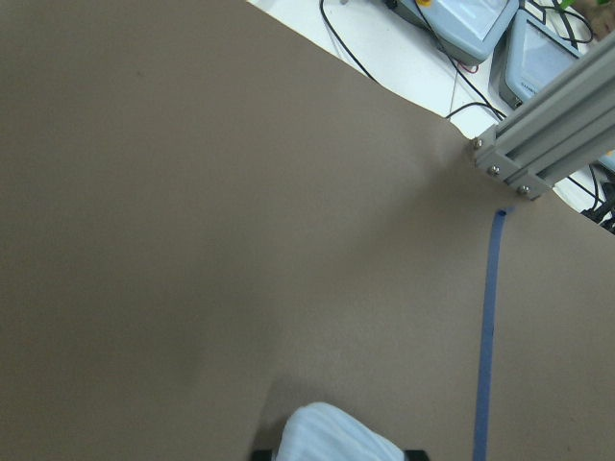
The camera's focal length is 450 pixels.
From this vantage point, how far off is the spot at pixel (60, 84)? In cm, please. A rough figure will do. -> 25
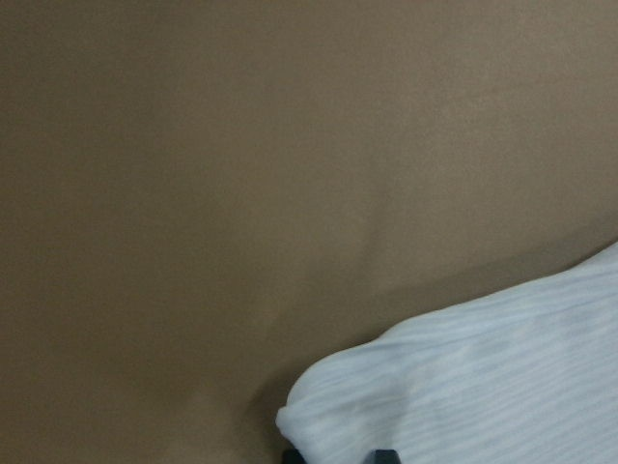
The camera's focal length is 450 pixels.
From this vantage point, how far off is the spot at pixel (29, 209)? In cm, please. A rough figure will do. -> 14
